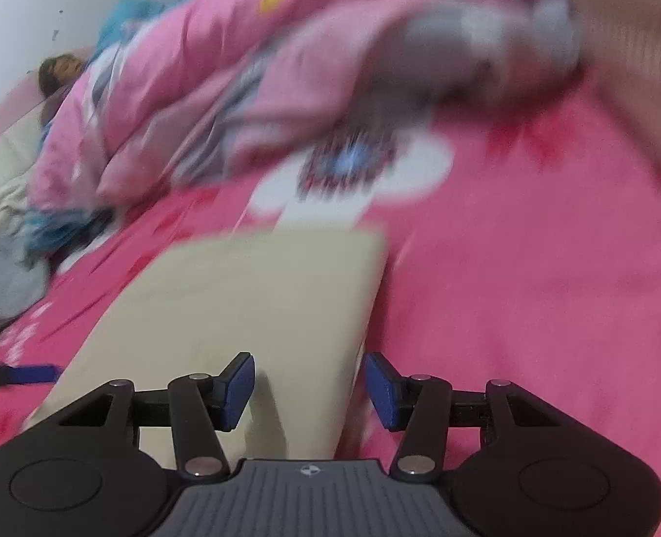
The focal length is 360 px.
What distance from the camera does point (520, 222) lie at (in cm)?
24.2

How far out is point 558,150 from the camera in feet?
0.92

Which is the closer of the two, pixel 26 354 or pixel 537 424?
pixel 537 424

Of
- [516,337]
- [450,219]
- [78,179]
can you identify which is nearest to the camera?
[516,337]

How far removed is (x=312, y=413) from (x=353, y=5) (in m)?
0.42

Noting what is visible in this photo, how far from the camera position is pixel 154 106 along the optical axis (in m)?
0.47

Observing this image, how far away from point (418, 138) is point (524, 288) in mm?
240

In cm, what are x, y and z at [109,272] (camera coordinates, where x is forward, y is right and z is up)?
(49.9, -34.8, -0.5)

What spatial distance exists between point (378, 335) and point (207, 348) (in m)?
0.10

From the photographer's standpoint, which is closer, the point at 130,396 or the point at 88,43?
the point at 130,396

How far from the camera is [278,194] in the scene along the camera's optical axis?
0.43 metres

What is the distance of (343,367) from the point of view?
0.17 m

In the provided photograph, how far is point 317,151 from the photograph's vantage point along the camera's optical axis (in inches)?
17.97

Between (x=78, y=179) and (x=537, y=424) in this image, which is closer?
(x=537, y=424)

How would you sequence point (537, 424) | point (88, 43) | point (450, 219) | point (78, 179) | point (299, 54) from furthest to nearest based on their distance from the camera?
point (88, 43)
point (78, 179)
point (299, 54)
point (450, 219)
point (537, 424)

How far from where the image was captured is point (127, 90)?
0.45 metres

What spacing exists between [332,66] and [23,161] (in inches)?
51.35

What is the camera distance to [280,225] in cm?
38.0

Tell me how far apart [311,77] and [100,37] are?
74.6 centimetres

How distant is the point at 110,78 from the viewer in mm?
442

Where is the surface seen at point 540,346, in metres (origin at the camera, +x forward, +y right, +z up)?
(0.170, 0.114, -0.041)

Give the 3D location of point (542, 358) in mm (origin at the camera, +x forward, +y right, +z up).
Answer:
(164, 112, -47)

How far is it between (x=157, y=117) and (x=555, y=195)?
0.54 meters
